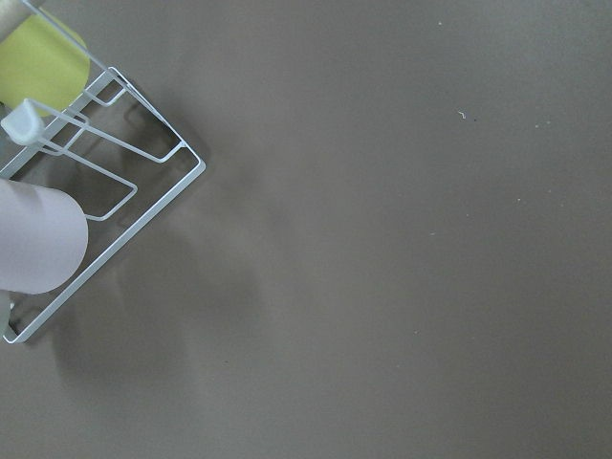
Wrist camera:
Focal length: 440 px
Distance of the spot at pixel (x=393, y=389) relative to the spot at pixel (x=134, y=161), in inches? I get 11.8 in.
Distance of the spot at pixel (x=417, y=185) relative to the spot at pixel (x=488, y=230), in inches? I get 2.7 in.
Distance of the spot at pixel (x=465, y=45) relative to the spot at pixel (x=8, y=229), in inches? I get 14.7 in.
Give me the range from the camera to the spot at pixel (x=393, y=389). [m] The camera is 0.352 m from the spot at pixel (x=393, y=389).
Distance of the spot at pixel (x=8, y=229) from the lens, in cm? I'd say 25.6 cm.
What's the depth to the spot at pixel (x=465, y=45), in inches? It's about 15.2 in away.
